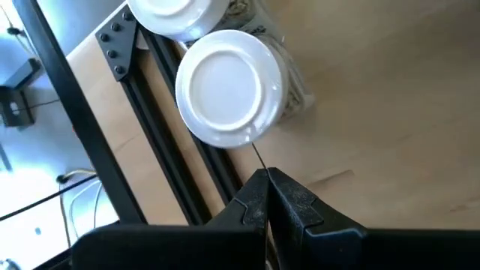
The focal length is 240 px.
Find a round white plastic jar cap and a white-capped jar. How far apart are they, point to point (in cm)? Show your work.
Round white plastic jar cap: at (182, 19), depth: about 9.3 cm
White-capped jar: at (241, 91), depth: about 9.0 cm
Gap across the image: about 3.6 cm
Depth gap = 9.3 - 9.0 = 0.3 cm
Straight-line distance = sqrt(gap across the image^2 + depth gap^2) = sqrt(3.6^2 + 0.3^2) = 3.6 cm
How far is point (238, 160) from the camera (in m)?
0.256
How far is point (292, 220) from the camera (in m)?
0.067
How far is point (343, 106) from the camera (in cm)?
17.6
